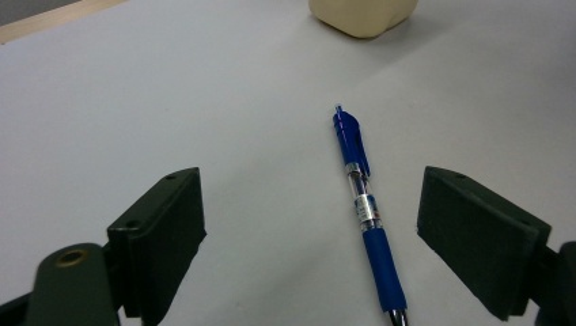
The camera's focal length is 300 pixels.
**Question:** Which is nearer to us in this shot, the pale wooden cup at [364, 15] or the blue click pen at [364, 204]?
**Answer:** the blue click pen

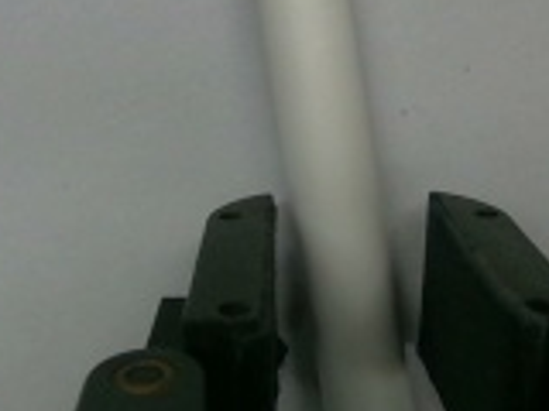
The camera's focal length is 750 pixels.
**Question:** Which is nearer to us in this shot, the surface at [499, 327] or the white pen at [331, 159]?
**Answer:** the surface at [499, 327]

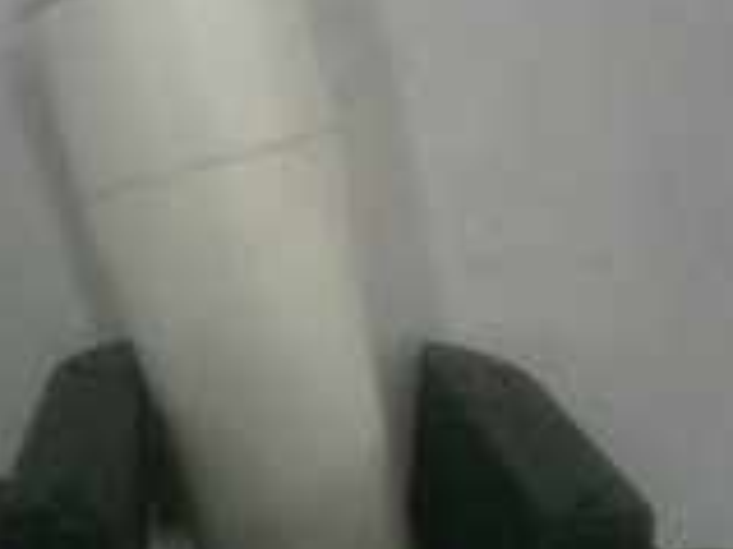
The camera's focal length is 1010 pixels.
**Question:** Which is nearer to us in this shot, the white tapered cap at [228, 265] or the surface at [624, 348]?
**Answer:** the white tapered cap at [228, 265]

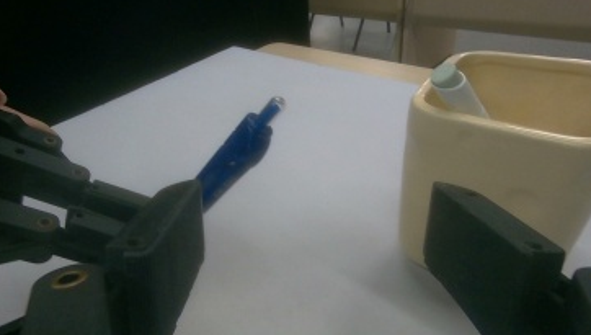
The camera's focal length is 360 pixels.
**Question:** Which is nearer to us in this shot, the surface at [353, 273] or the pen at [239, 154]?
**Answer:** the pen at [239, 154]

